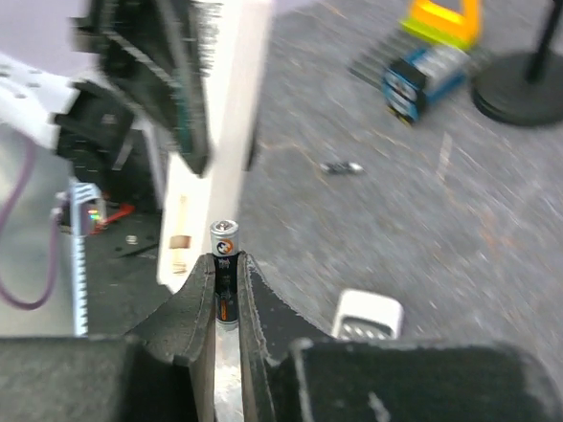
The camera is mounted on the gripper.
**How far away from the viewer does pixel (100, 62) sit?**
0.192 m

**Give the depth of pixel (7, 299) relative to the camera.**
0.456 m

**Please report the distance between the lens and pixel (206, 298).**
0.098 m

